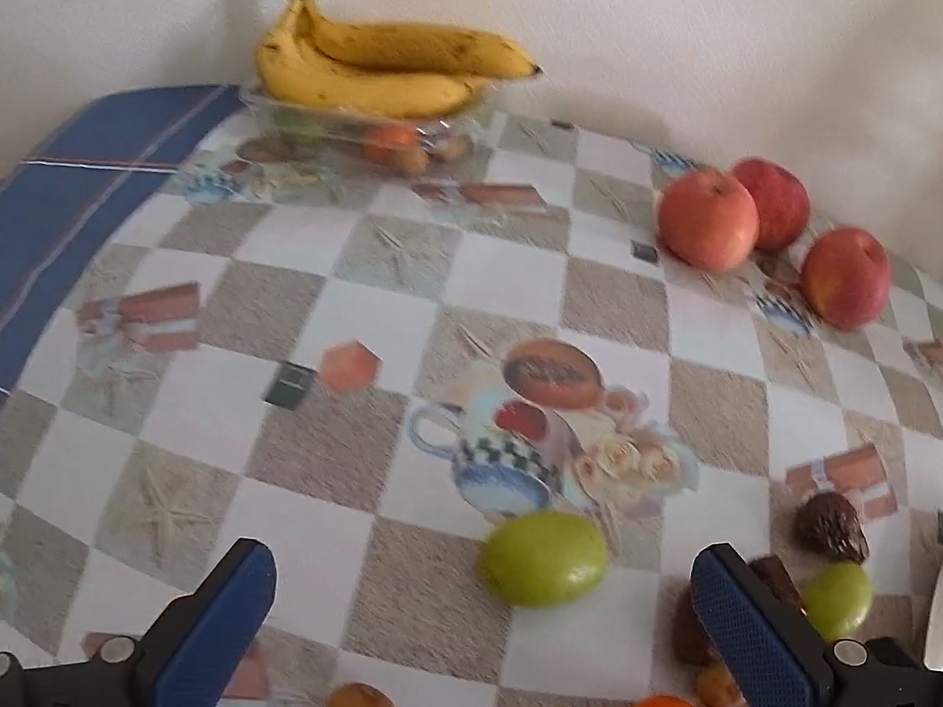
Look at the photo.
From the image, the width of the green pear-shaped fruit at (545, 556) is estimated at 52 mm.
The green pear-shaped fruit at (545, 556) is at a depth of 180 mm.
